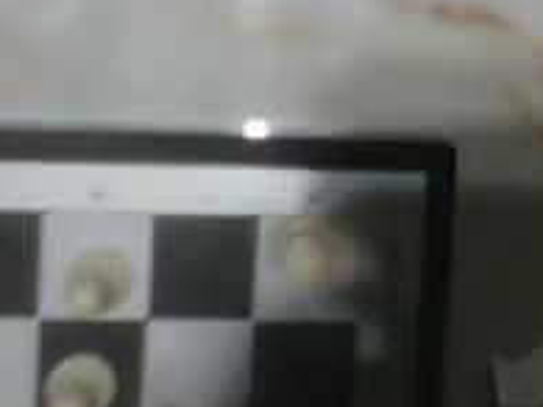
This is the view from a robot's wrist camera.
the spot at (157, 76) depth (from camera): 0.283 metres
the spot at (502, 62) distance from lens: 0.281 metres
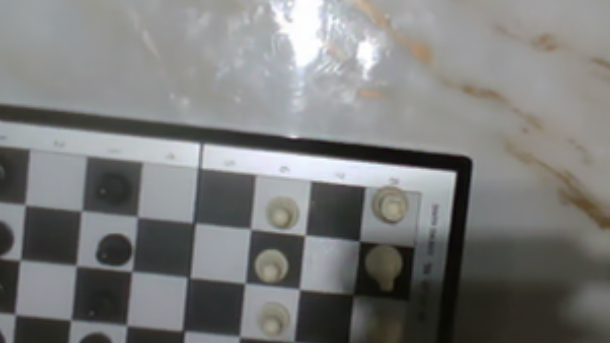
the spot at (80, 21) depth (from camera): 0.385 metres
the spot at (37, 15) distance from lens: 0.385 metres
